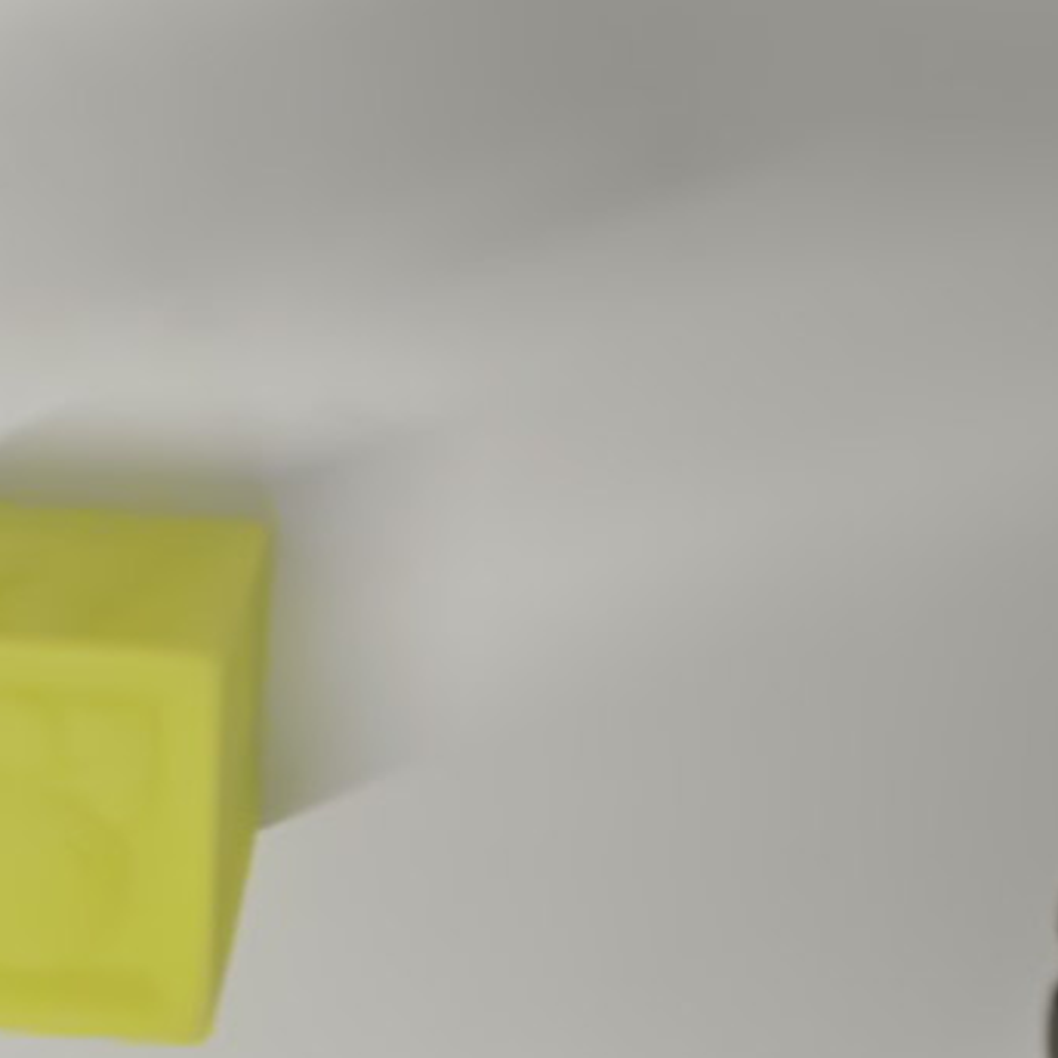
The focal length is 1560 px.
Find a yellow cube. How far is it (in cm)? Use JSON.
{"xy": [35, 778], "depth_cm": 19.2}
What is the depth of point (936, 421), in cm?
22.6
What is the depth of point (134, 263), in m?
0.223
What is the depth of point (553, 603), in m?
0.236
